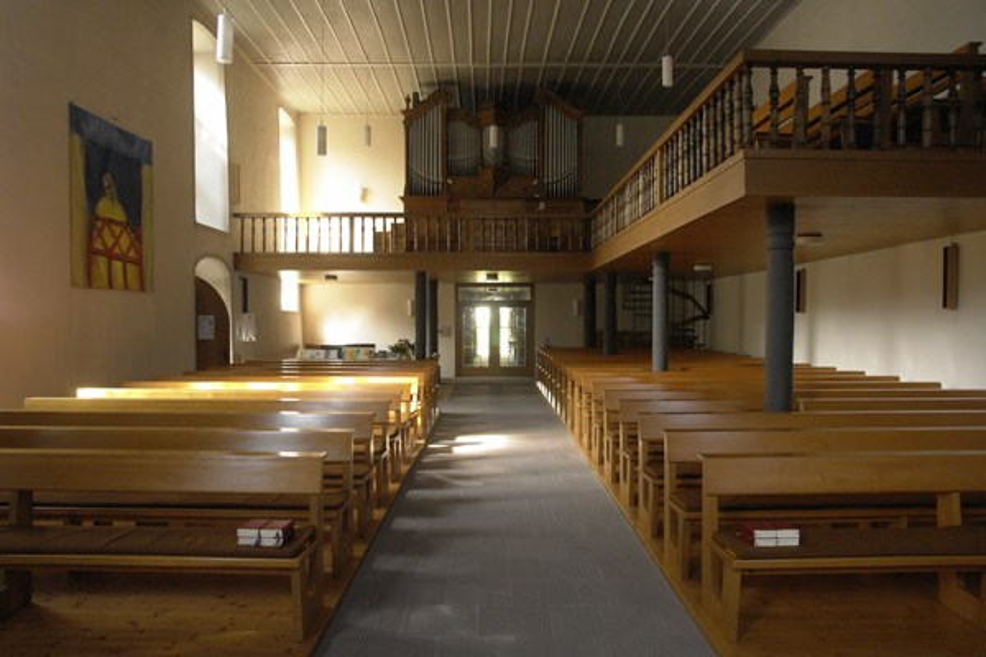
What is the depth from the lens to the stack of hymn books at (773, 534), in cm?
286.5
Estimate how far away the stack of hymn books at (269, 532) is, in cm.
292.2
